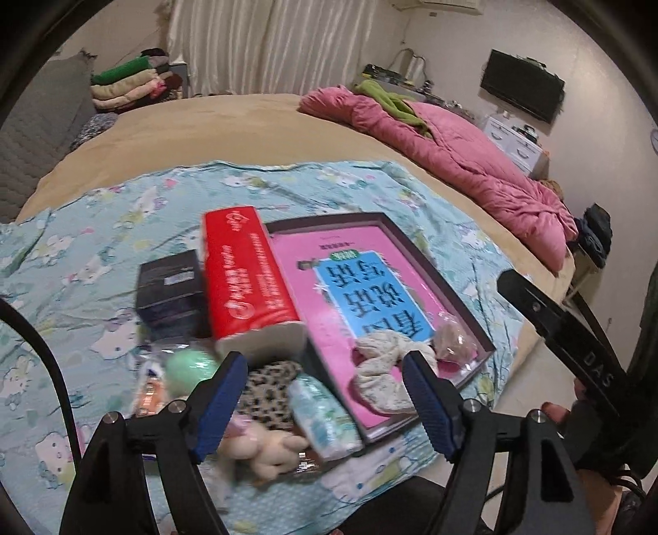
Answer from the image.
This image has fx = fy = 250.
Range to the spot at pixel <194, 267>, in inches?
approximately 9.4in
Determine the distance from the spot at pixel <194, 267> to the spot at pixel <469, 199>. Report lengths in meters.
approximately 0.788m
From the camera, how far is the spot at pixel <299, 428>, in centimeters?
approximately 18.4cm
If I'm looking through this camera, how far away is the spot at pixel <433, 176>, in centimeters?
approximately 74.2cm
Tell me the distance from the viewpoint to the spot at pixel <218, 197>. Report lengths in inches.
approximately 16.9in
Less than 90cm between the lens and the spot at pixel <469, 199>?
yes
